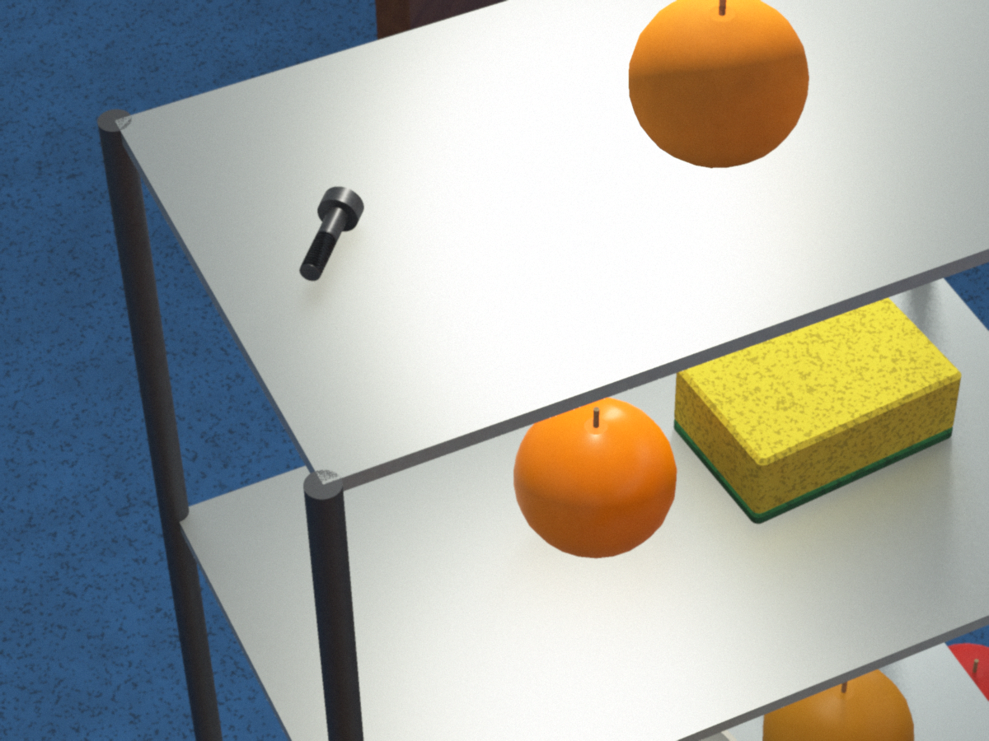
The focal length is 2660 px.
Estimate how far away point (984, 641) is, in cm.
278.7
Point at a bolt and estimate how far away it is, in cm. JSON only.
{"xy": [335, 221], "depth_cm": 93.6}
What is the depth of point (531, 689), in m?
1.083
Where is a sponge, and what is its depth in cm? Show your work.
Location: (817, 407)
Endpoints: (698, 457), (937, 349)
Apparent size = √((937 − 698)² + (457 − 349)²) = 262 px
True size ≈ 11.4 cm
Depth = focal length × true size ÷ apparent size = 2660 × 11.4 ÷ 262 = 115.7 cm
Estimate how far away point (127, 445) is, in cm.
299.8
